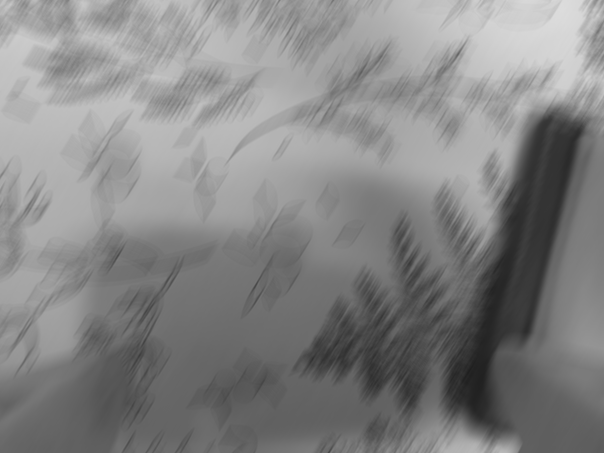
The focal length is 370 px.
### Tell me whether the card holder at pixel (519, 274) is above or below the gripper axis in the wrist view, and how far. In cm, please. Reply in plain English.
Go 0.9 centimeters up.

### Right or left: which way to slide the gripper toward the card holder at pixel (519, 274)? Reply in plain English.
I'm going with right.

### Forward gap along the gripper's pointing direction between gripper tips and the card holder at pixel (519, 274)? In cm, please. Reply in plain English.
Looks like 2.7 centimeters.

